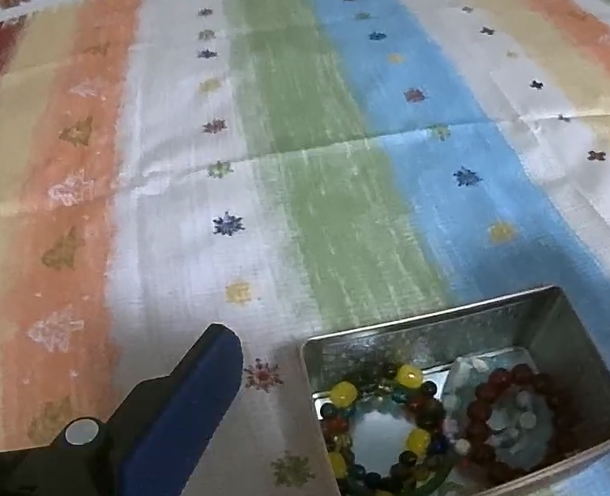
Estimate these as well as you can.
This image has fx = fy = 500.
### Which lies at the greater depth: pixel x=57, y=239 or pixel x=139, y=136? Use a full sentence.
Ranking pixel x=57, y=239 and pixel x=139, y=136 by depth, the farther comes out as pixel x=139, y=136.

### Which lies at the greater depth: pixel x=200, y=89 or pixel x=304, y=236? Use a full sentence.
Ranking pixel x=200, y=89 and pixel x=304, y=236 by depth, the farther comes out as pixel x=200, y=89.

### Which lies at the greater depth: pixel x=367, y=481 or pixel x=296, y=296? Use a full sentence.
Ranking pixel x=367, y=481 and pixel x=296, y=296 by depth, the farther comes out as pixel x=296, y=296.

### Camera-to-pixel x=458, y=242 range? Roughly is fine. Tell me briefly.
The camera's distance to pixel x=458, y=242 comes out to 34 cm.

### Could you tell me how far apart pixel x=139, y=136 and pixel x=458, y=242 really are? Roughly is fine. Use a full sentence.
A string stretched from pixel x=139, y=136 to pixel x=458, y=242 would measure 28 cm.

### Tell me the distance between pixel x=304, y=236 and pixel x=367, y=481. Roughly is fine. Tell me briefly.
As the crow flies, pixel x=304, y=236 to pixel x=367, y=481 is 17 cm.

